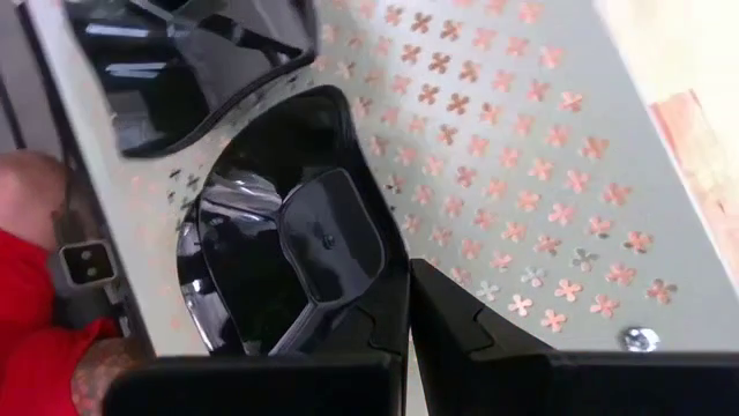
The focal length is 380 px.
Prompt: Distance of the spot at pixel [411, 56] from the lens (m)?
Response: 0.131 metres

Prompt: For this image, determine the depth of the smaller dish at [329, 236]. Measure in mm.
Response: 111 millimetres

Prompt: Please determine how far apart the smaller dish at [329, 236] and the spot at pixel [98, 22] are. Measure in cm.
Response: 12.1 centimetres

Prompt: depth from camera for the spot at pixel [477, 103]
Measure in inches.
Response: 4.9 inches

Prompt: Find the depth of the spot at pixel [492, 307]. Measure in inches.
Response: 5.2 inches

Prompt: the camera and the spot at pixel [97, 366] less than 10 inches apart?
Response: No

